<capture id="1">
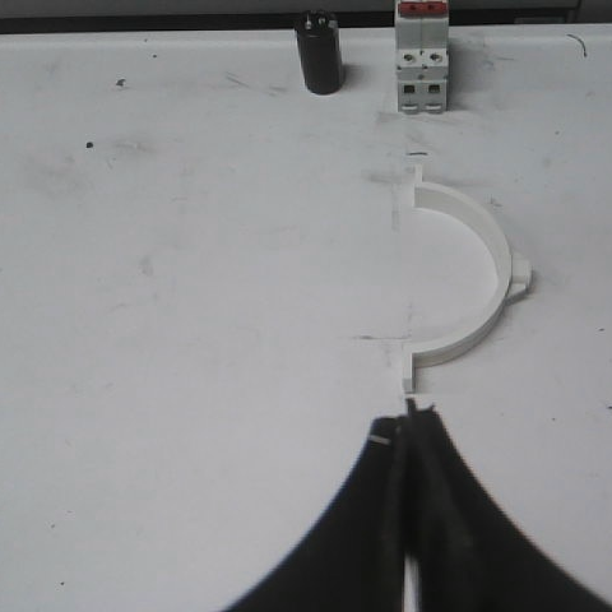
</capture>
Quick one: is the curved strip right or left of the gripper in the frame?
right
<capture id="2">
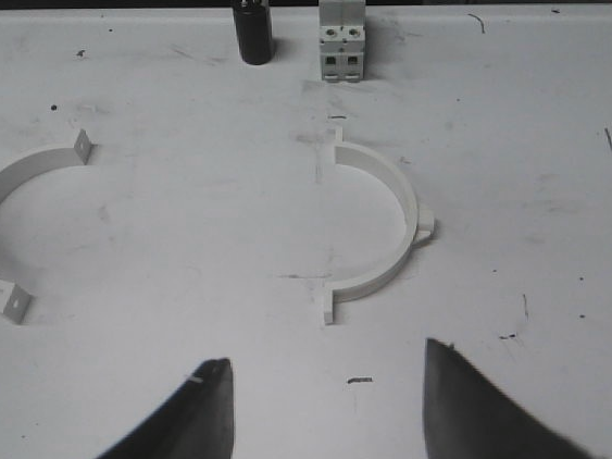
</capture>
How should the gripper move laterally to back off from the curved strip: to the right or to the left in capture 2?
right
